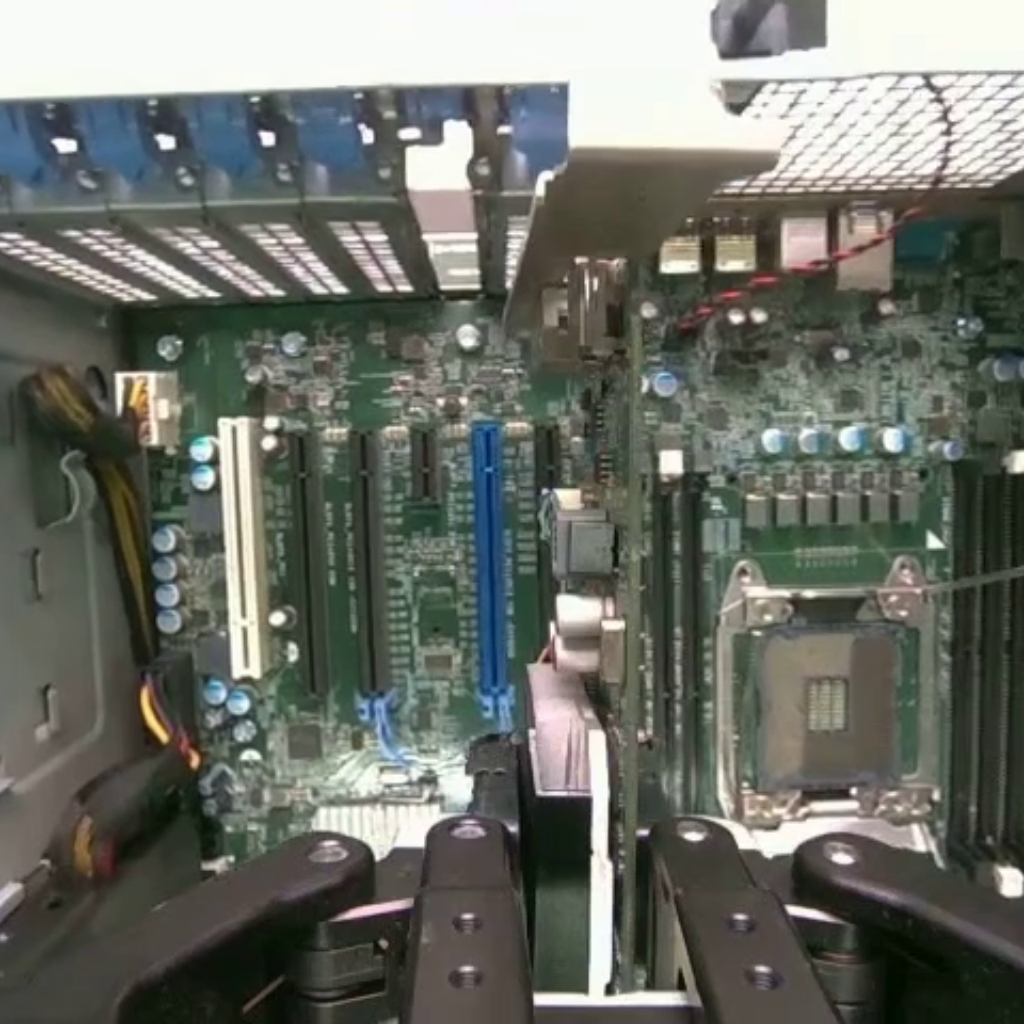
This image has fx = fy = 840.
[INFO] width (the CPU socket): 8 cm
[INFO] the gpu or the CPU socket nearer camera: the gpu
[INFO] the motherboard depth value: 29 cm
